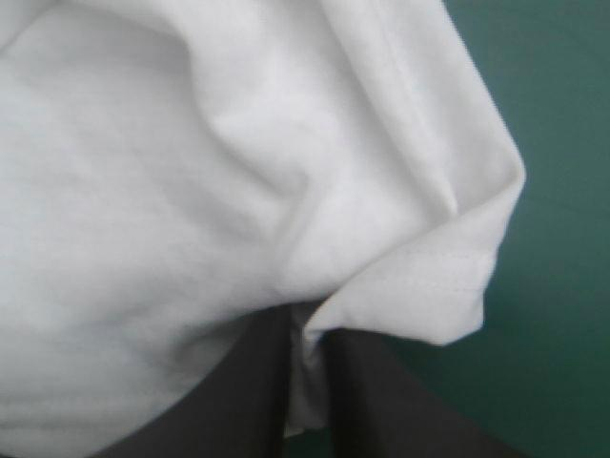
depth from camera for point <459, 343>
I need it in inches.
approx. 4.2in
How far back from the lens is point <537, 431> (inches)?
approx. 4.3in
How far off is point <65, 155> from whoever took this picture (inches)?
approx. 3.8in
